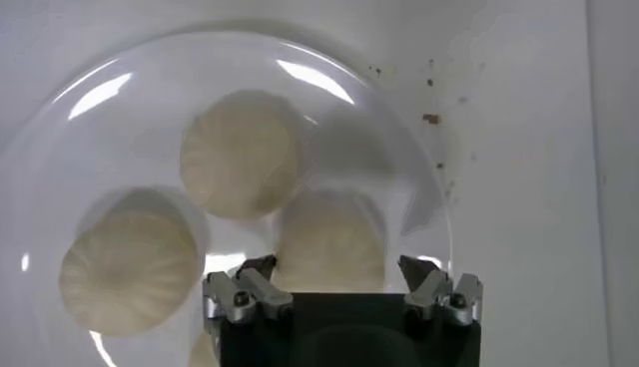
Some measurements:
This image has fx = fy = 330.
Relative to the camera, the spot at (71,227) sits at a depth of 0.218m.
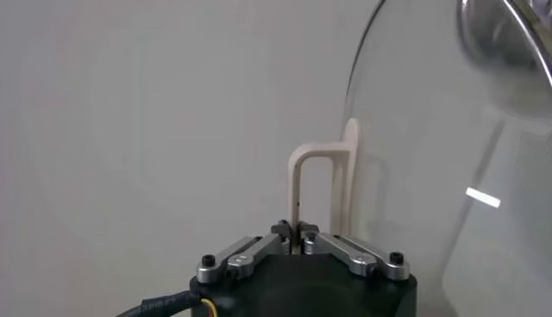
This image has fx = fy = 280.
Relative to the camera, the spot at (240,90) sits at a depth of 0.527m.
